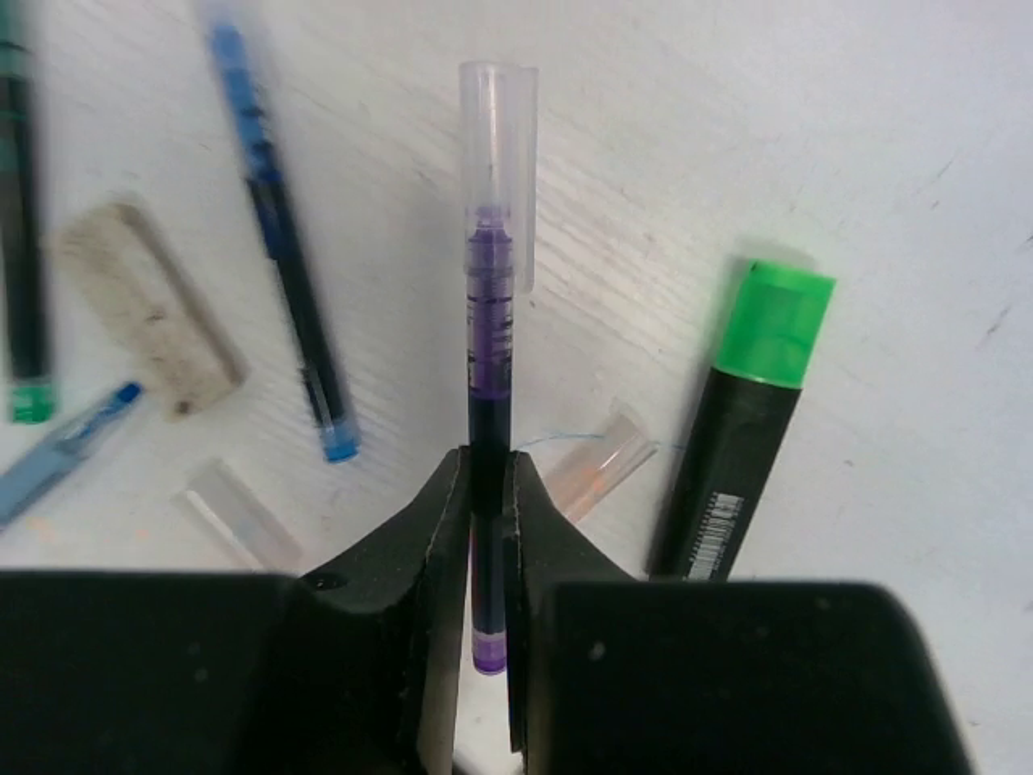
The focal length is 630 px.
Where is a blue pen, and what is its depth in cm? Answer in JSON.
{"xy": [66, 448], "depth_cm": 16.9}
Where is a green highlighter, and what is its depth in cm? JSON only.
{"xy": [754, 383], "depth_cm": 17.6}
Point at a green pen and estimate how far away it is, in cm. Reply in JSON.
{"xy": [20, 222], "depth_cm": 15.4}
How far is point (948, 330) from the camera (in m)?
0.20
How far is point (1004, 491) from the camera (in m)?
0.21
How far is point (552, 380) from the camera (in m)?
0.18
